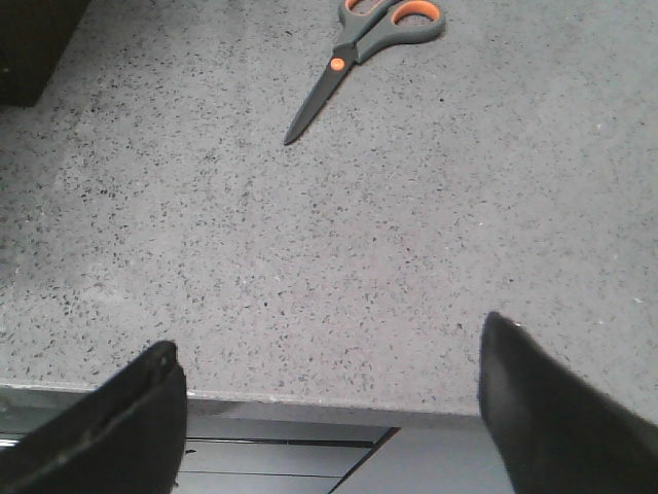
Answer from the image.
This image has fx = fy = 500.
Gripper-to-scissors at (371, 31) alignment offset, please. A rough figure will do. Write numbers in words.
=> right three centimetres / up eight centimetres
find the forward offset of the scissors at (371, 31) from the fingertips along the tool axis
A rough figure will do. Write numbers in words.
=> thirty-two centimetres
